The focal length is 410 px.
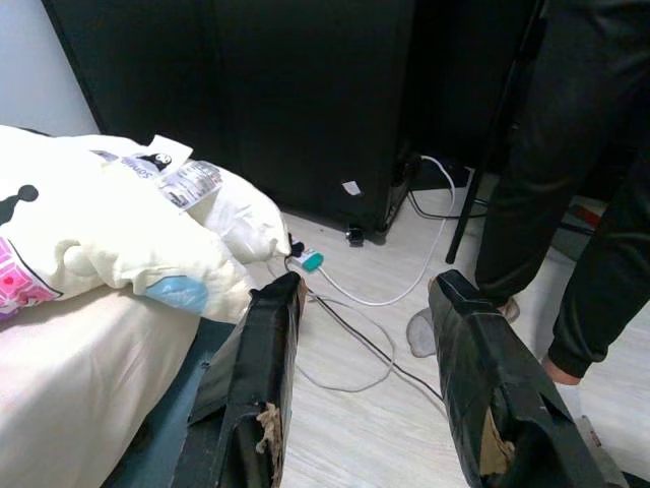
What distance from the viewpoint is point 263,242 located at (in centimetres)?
57.2

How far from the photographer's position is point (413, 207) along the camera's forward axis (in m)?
1.273

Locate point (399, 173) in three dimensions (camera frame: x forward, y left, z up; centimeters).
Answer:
(105.8, -19.4, 16.4)

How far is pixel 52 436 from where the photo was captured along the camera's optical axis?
1.340ft

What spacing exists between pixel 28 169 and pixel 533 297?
42.02 inches

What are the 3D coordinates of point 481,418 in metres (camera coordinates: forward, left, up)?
(0.071, -0.028, -0.032)

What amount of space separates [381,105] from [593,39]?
0.399 m

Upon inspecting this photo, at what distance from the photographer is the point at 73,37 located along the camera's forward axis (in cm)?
107.9

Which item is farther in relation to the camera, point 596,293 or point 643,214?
point 596,293

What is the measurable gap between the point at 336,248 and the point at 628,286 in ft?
2.199

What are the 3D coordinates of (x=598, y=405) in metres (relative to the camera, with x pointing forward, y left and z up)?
(0.854, -0.574, -0.351)

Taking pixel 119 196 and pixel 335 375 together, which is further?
pixel 335 375

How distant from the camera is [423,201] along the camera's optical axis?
4.233ft

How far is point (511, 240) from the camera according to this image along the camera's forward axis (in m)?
0.762

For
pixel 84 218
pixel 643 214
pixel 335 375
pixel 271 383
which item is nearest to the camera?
pixel 271 383

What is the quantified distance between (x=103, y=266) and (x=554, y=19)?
648mm

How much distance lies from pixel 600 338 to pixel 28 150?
2.989 ft

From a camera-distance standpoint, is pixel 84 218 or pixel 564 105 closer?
pixel 84 218

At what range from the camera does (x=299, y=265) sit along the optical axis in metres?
1.097

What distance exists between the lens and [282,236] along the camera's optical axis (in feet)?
1.884

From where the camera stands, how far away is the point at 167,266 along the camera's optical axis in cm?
45.1

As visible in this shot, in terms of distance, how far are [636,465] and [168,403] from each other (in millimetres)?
865

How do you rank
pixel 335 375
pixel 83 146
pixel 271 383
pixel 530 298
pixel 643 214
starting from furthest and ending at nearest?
pixel 530 298, pixel 335 375, pixel 643 214, pixel 83 146, pixel 271 383
